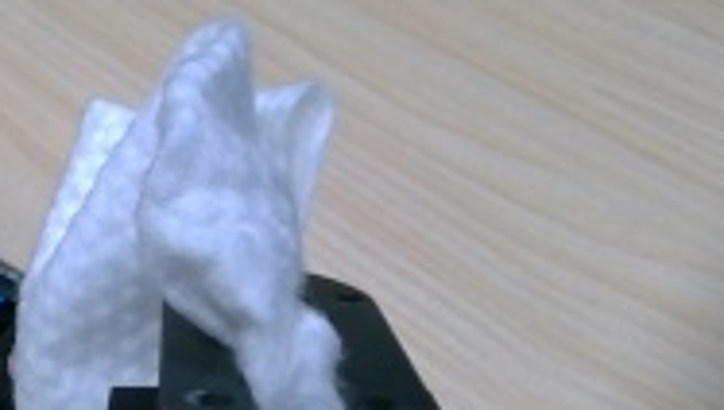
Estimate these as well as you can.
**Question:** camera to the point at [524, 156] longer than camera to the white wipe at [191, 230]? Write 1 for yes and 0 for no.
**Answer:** 1

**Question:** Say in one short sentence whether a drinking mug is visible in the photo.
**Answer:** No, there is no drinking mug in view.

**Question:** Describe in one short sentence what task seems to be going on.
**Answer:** A gripper seems to be handling a white cloth above a wood-grain surface, perhaps to wipe it.

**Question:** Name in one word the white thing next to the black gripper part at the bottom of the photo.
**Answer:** Cloth

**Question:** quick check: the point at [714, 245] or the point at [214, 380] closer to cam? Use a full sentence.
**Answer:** Depth-wise, of the point at [714, 245] and the point at [214, 380], the nearer is the point at [214, 380].

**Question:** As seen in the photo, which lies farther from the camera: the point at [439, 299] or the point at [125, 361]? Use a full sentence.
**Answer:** Between the point at [439, 299] and the point at [125, 361], the object deeper in the scene is the point at [439, 299].

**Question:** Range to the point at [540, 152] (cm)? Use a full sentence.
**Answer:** The point at [540, 152] is at a depth of 28cm.

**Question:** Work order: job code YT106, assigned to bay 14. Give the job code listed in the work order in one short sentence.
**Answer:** The job code is YT106.

